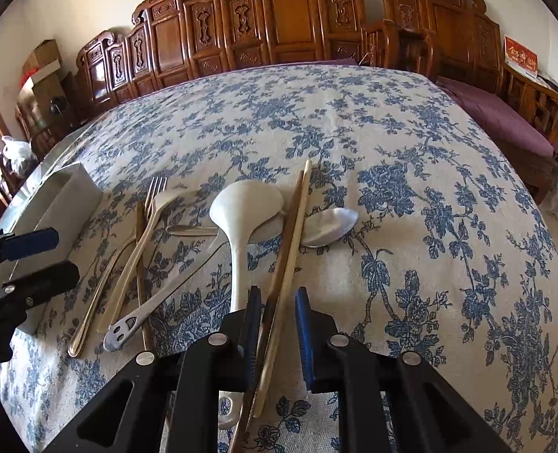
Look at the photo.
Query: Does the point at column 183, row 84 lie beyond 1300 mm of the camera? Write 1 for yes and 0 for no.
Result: 0
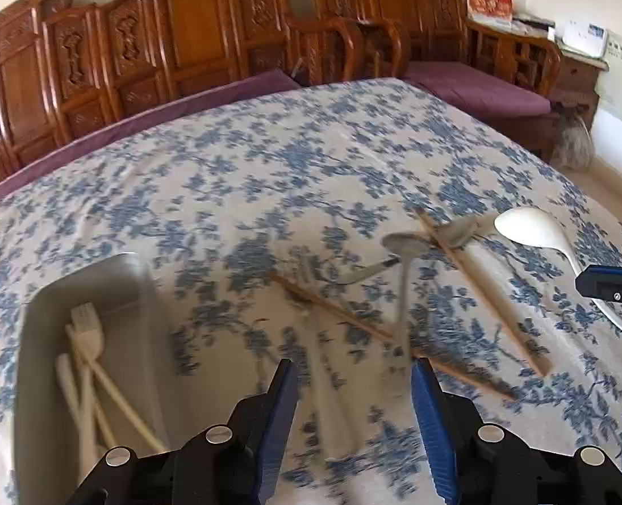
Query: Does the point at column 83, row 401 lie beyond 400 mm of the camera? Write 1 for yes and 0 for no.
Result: 0
